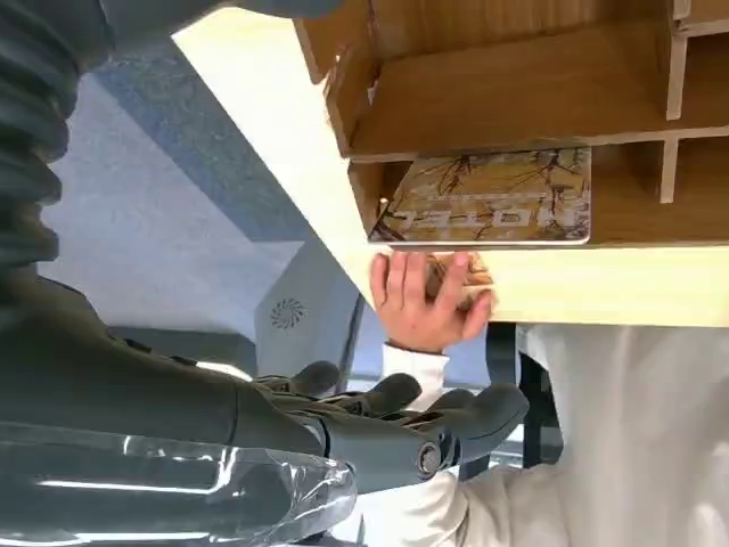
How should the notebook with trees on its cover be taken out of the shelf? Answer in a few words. Pinch its edge and slide it out.
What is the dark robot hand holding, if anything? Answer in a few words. Nothing, it's empty.
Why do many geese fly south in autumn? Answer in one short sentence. They fly south to find warmer weather and more food for the winter.
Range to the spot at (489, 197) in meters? That's 0.134m.
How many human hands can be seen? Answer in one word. One
